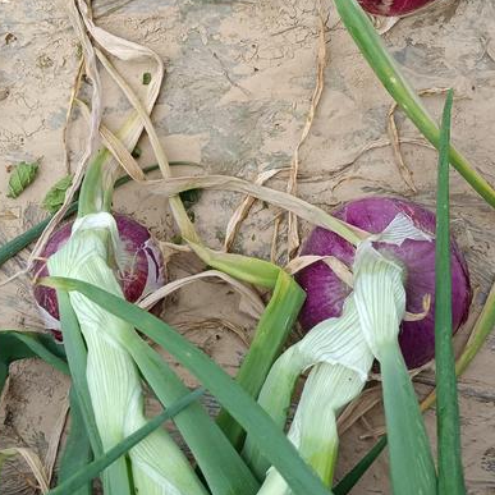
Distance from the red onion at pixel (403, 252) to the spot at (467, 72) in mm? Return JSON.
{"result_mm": 115}
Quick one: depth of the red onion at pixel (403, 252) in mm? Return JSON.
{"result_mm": 565}
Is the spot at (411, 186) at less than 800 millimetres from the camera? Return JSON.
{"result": true}
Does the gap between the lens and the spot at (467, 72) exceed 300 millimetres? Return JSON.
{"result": true}
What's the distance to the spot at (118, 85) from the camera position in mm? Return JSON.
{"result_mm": 643}
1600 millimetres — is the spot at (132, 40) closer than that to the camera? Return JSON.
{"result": true}
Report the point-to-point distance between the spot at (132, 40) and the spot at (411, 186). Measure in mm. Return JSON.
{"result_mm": 159}
